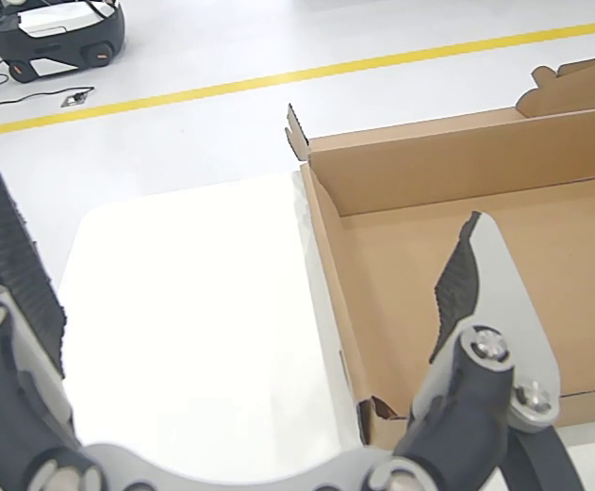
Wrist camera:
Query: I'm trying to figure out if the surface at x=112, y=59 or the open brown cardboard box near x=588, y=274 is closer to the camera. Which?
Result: The open brown cardboard box near x=588, y=274 is closest.
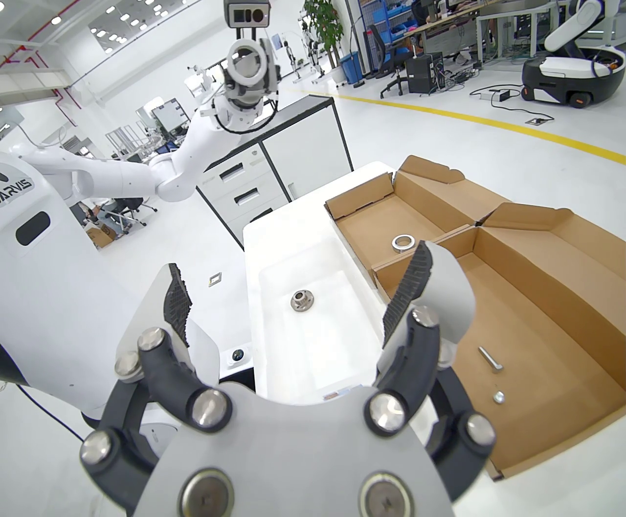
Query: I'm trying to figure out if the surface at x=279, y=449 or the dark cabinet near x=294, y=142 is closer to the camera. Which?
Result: The surface at x=279, y=449 is closest.
